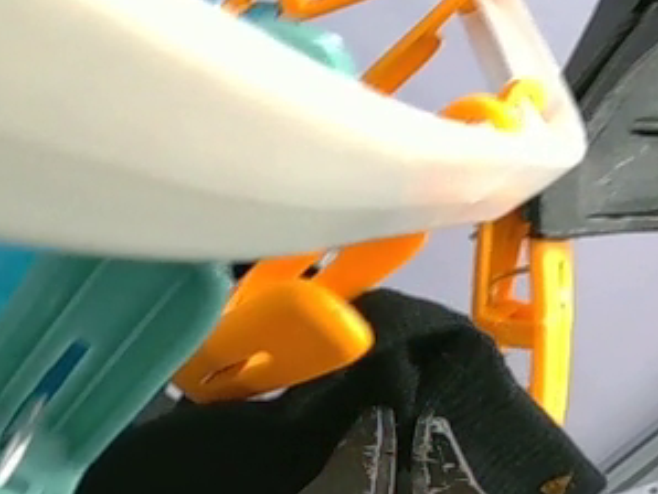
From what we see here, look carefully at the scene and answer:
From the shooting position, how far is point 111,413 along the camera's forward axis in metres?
0.09

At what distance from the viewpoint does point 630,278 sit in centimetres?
68.7

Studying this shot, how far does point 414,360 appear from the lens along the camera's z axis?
145 millimetres

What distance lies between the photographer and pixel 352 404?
144 millimetres

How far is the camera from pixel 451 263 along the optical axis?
0.70 meters

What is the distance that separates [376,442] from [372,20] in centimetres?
52.5

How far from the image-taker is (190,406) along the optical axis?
153mm

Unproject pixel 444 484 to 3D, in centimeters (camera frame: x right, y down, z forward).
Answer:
(1.4, 2.9, 10.4)

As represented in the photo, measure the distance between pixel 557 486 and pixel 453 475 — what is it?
2.99 inches

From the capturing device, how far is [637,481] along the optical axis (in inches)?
29.11

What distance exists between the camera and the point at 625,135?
188 millimetres

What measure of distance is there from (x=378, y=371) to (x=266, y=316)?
0.02 meters

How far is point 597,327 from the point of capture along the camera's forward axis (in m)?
0.71

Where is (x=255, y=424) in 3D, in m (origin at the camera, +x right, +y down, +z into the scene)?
(-0.013, 0.031, 0.150)

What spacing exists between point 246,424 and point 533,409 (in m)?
0.06

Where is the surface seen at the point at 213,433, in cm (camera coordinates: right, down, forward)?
(-2.0, 3.3, 15.2)
